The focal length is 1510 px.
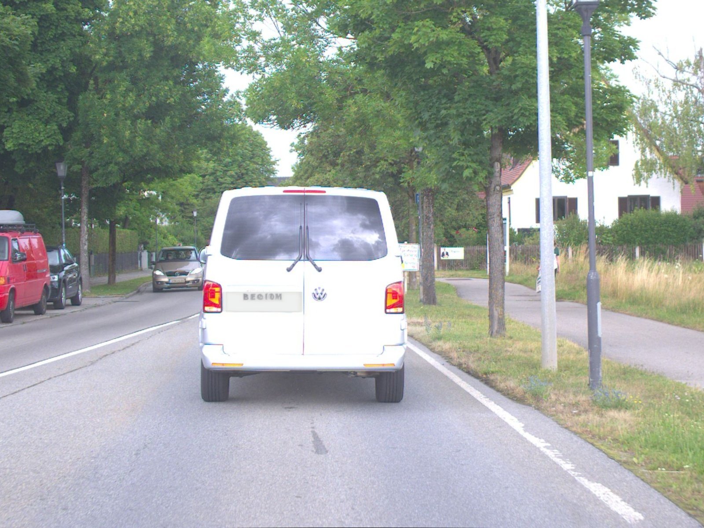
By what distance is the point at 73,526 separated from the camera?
7.95m

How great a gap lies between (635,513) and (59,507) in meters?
3.21

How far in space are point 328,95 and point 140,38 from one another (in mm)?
14845

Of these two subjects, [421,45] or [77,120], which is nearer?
[421,45]

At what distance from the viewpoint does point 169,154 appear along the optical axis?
4536 centimetres

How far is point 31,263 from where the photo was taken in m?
31.6

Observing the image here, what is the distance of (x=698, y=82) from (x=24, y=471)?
59289mm

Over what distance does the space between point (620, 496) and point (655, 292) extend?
1016 inches

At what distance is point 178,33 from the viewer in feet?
147

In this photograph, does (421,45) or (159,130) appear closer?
(421,45)

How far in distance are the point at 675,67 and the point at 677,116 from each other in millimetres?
2901

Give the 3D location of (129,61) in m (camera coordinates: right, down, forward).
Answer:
(-6.72, -6.06, 45.43)

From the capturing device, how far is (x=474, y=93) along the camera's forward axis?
2095cm

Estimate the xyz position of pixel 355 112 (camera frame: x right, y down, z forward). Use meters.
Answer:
(0.07, -3.22, 32.26)

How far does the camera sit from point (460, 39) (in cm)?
1977

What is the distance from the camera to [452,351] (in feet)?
68.0

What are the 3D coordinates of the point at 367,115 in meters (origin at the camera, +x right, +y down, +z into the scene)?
(0.31, -3.05, 31.01)

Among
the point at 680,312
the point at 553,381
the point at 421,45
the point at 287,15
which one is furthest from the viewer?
the point at 287,15

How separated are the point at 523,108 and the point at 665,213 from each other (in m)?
46.8

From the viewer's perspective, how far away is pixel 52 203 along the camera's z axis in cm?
5955

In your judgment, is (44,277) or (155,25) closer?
(44,277)

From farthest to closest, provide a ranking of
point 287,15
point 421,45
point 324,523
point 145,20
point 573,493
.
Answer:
point 145,20 → point 287,15 → point 421,45 → point 573,493 → point 324,523

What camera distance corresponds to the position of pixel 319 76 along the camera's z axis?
104 feet
